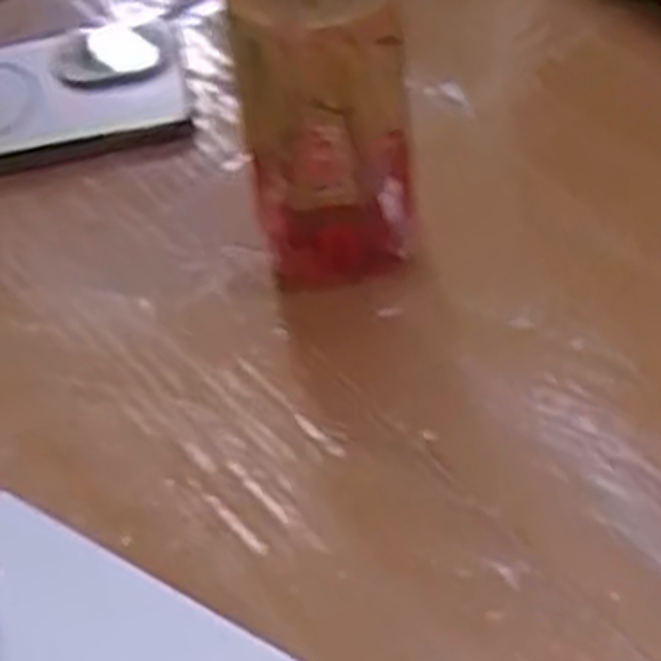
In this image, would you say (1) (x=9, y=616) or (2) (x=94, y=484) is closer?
(1) (x=9, y=616)

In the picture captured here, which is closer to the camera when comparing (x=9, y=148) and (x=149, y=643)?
(x=149, y=643)

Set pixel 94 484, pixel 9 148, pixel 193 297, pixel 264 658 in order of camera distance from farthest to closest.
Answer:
pixel 9 148 > pixel 193 297 > pixel 94 484 > pixel 264 658

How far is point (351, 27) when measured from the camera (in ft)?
1.362

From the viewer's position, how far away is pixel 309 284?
506mm

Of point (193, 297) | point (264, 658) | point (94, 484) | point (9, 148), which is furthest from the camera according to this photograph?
point (9, 148)

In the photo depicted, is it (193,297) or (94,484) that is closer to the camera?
(94,484)

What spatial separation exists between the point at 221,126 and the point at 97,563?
0.815 feet

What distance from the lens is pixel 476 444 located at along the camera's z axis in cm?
46.8

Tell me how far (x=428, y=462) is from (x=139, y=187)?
0.667ft

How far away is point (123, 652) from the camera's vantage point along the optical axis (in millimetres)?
398

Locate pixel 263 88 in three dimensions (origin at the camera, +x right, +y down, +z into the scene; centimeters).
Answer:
(-2.4, -8.5, 43.5)

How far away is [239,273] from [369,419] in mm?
92

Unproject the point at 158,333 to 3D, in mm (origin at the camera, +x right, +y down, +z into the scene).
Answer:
(-73, 2, 516)

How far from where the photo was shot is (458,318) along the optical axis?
505mm

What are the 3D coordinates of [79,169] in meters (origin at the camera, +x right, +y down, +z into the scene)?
(-0.118, -0.075, 0.579)

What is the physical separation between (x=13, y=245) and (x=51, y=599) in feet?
0.661

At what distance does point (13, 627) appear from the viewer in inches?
15.83

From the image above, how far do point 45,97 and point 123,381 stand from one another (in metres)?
0.168

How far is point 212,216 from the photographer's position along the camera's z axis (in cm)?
53.9

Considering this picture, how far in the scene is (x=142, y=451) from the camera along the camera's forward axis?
0.476 metres

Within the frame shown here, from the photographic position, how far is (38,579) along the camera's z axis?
415 mm

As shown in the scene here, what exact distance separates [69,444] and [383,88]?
0.615 ft
